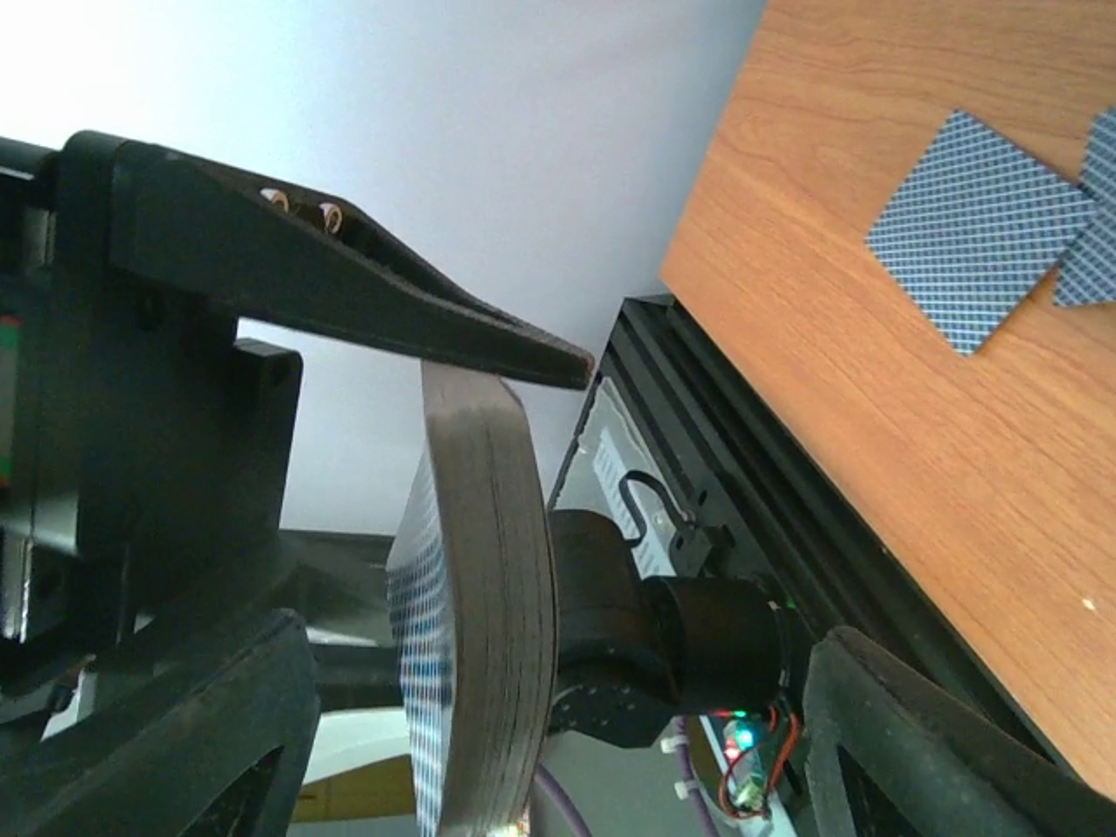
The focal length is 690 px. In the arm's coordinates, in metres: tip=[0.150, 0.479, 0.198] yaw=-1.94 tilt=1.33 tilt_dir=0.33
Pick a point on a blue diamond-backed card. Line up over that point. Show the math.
Blue diamond-backed card: at (982, 218)
Spot straight below the gripper: (566, 659)
Gap right in the picture: about -0.044 m (measured parallel to the ground, though from here the point appears right of the landing spot)
Gap up in the picture: about 0.159 m
Picture right, in the arm's axes = (cos(yaw), sin(yaw)) = (cos(-1.94), sin(-1.94)) = (-0.361, -0.933)
Picture up, in the arm's axes = (-sin(yaw), cos(yaw)) = (0.933, -0.361)
Move = gap right * picture right + gap up * picture up = -0.044 * (-0.361, -0.933) + 0.159 * (0.933, -0.361) = (0.164, -0.016) m
Goal = tip + move = (0.150, 0.479) + (0.164, -0.016) = (0.314, 0.463) m
Distance to move = sqrt(0.164^2 + (-0.016)^2) = 0.165 m
Already lined up (within 0.02 m)? 0.165 >= 0.02, so no
